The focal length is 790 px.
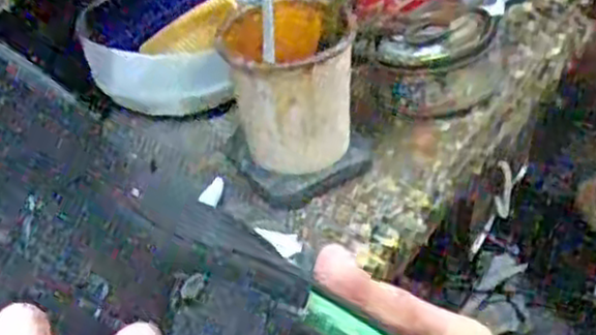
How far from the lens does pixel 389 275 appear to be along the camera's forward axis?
537mm

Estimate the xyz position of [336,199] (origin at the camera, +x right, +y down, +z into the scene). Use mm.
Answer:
(28, 23, 564)

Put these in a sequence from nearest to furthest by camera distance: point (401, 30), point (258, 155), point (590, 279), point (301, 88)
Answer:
point (301, 88), point (258, 155), point (401, 30), point (590, 279)

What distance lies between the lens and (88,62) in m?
0.627

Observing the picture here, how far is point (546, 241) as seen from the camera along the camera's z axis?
4.103ft

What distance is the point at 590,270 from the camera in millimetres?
1240

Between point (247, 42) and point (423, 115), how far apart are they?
15.0cm

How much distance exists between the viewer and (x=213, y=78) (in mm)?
621

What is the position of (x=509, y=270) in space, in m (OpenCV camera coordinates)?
(0.333, 0.162, 1.233)

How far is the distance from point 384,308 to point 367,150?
1.142ft

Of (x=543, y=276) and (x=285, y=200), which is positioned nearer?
(x=285, y=200)

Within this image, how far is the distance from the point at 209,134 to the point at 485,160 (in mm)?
226

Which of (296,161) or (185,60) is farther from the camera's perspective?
(185,60)

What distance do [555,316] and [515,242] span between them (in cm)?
12.9

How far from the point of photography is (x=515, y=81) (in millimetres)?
663

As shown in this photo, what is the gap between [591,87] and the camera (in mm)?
1065

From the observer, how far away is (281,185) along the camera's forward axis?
570mm

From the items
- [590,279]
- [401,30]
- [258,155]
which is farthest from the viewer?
[590,279]

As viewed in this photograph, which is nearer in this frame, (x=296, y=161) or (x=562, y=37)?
(x=296, y=161)

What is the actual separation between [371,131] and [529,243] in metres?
0.732

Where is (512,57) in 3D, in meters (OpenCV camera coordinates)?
(0.183, -0.094, 0.668)

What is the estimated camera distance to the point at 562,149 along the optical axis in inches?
46.80

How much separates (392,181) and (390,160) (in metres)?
0.022
